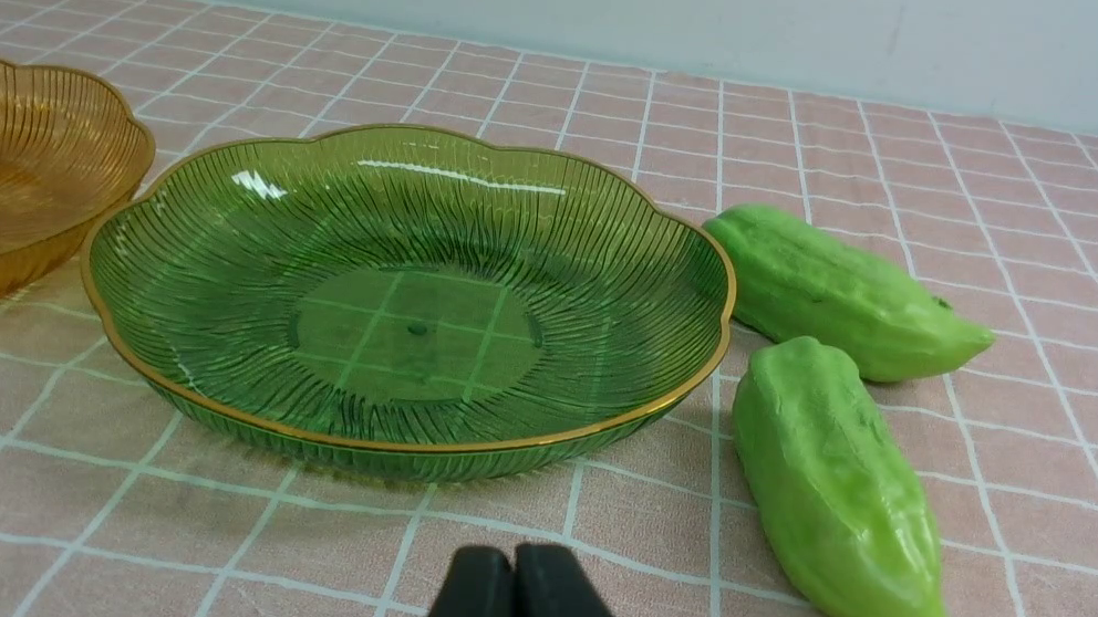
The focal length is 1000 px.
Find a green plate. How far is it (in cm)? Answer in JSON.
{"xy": [459, 448], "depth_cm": 31.1}
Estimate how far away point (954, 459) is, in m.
0.386
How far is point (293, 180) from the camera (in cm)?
46.7
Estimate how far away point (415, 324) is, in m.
0.431
